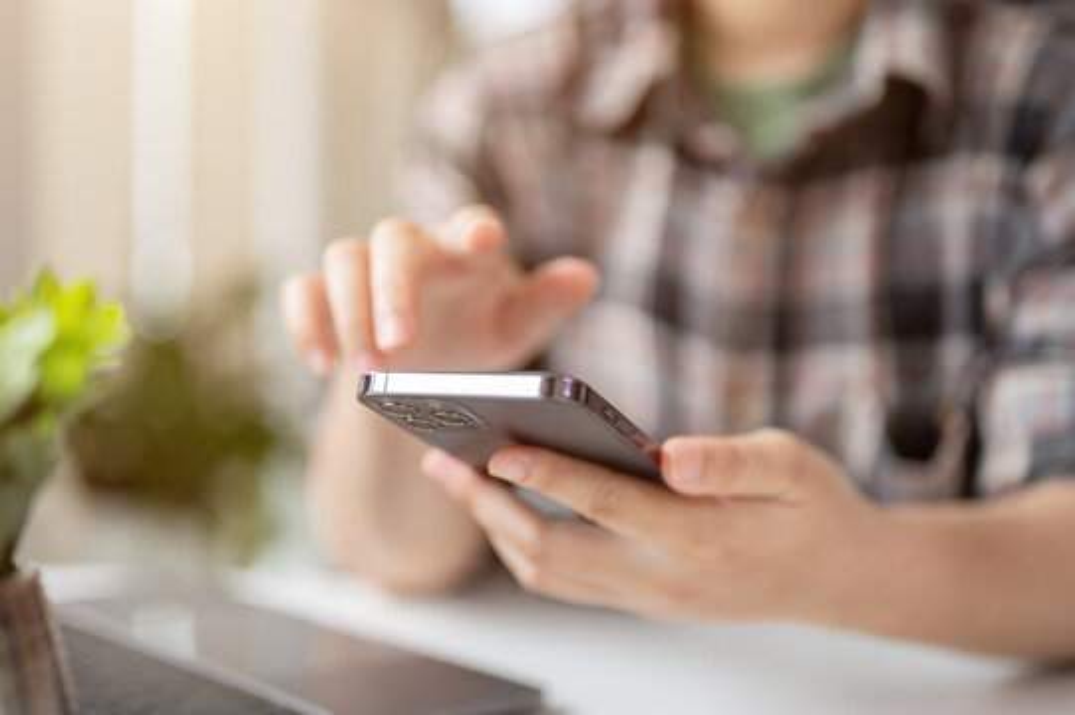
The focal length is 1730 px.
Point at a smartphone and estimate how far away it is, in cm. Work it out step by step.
Location: (509, 416)
Edges: (358, 388), (656, 443)
Size in pixels = √((656 - 358)² + (443 - 388)²) = 303 px
Actual size ≈ 10.0 cm
Depth = focal length · actual size / size in pixels = 1730 · 10.0 / 303 = 57.1 cm
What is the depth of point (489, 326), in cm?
82.4
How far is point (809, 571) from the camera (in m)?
0.69
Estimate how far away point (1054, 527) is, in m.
0.81
